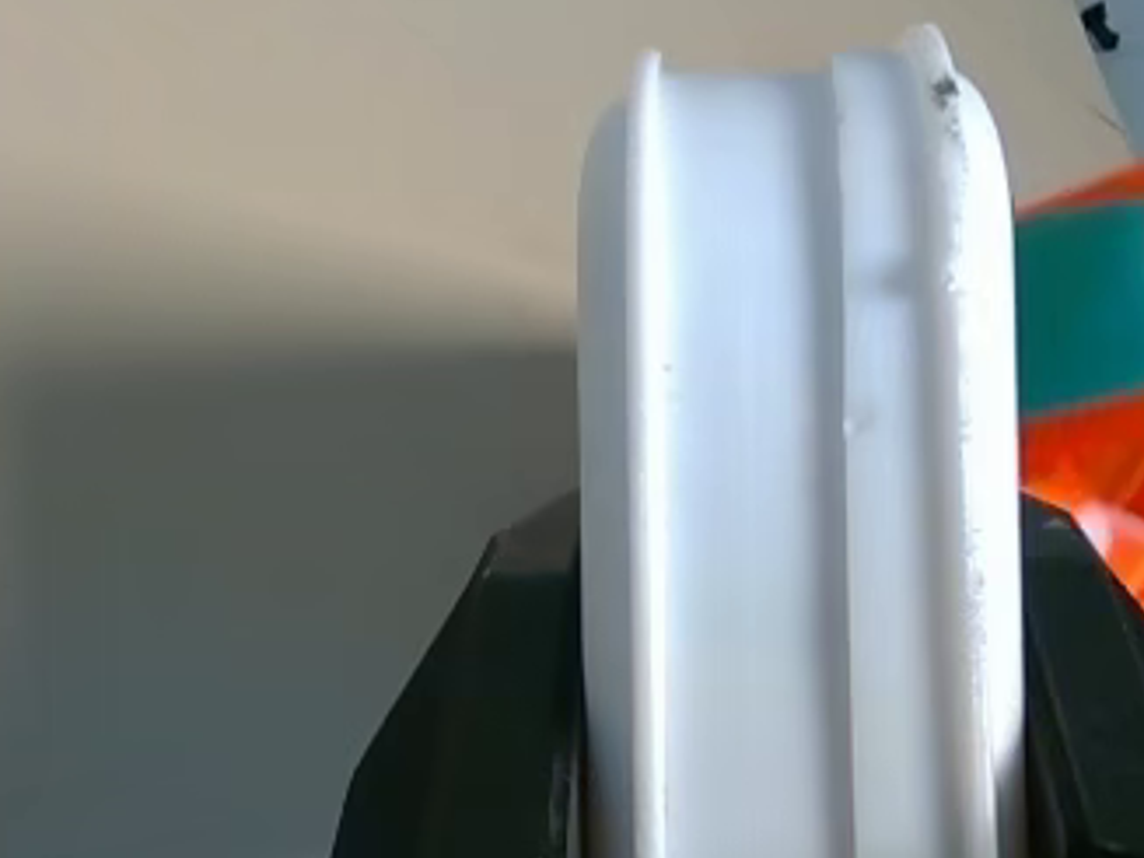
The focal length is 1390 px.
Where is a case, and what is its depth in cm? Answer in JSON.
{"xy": [802, 548], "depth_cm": 8.7}
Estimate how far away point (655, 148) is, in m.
0.094
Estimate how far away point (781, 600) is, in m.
0.086
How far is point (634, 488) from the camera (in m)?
0.087
